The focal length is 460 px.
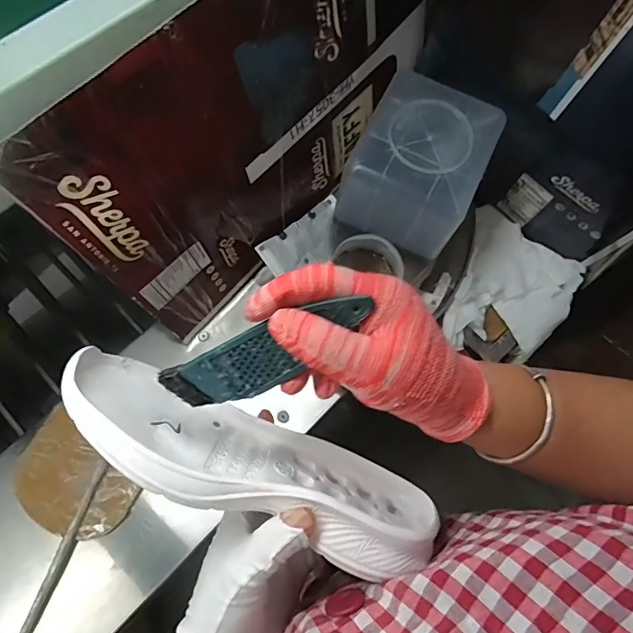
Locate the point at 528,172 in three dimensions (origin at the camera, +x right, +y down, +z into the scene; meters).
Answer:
(0.249, -0.169, 0.535)

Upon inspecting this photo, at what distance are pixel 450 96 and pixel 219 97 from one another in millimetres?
258

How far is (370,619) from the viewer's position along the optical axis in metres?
0.244

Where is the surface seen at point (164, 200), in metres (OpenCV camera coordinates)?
(-0.137, -0.105, 0.411)

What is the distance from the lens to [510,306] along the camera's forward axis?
592 mm

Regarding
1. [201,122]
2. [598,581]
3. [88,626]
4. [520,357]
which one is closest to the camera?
[598,581]

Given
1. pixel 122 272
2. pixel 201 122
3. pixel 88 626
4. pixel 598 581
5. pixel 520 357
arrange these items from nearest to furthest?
1. pixel 598 581
2. pixel 201 122
3. pixel 122 272
4. pixel 88 626
5. pixel 520 357

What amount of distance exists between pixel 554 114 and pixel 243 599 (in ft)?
1.642

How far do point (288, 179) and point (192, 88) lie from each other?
0.187 meters

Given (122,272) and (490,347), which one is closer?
(122,272)

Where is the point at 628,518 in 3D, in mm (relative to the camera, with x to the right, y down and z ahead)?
(174, 113, 255)

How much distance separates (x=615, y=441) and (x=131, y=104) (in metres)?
0.400

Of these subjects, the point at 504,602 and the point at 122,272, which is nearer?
the point at 504,602

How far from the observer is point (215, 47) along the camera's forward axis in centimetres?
35.8

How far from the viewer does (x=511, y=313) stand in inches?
23.13

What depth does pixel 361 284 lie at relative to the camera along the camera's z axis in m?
0.232

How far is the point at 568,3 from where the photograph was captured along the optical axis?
382 millimetres

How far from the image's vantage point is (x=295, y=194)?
0.573 meters

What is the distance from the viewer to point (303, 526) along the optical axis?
25.3 centimetres

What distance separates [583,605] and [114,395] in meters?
0.262

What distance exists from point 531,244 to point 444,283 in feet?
0.440

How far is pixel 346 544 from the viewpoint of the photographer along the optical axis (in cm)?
26.1

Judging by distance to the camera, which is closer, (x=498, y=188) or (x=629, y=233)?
(x=629, y=233)
